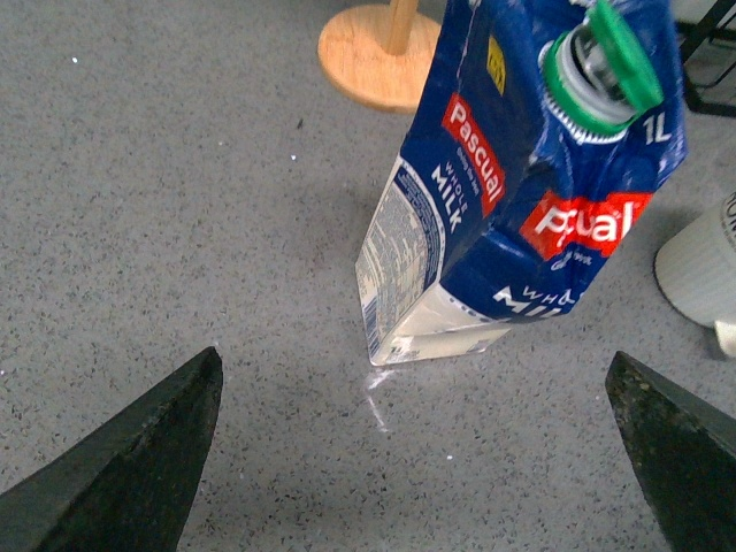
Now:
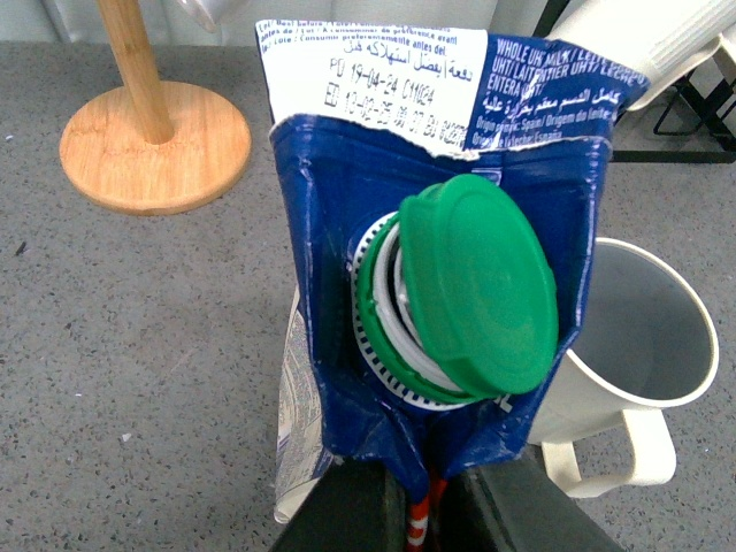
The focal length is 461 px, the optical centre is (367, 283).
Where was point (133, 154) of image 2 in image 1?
[378, 62]
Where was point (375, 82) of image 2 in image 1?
out of view
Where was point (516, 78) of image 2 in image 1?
out of view
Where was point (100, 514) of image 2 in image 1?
hidden
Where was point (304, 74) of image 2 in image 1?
out of view
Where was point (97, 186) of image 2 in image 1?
[354, 83]
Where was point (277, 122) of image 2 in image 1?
out of view
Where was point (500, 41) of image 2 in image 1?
out of view
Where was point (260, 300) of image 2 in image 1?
hidden
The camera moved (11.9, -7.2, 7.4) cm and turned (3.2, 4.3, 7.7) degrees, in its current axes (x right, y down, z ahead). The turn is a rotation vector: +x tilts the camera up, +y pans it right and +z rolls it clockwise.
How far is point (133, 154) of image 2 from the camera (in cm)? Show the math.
Match in image 1: (378, 62)
Lens distortion: small
With the camera's turn undone = (378, 62) rotated by (-3.2, -4.3, -7.7) degrees = (316, 95)
Parallax in x = 316 - 133 = 183 px
Pixels from centre = 316 - 367 = -51 px
Depth = (focal length × move right - pixels from centre × move ahead) / parallax = (461 × 11.9 - (-51) × 7.4) / 183 = (5485.9 - (-377.4)) / 183 = 5863.3 / 183 = 32.0 cm
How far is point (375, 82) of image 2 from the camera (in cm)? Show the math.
Match in image 1: out of view, so can't triangulate
Depth by eye ≈ 7.5 cm
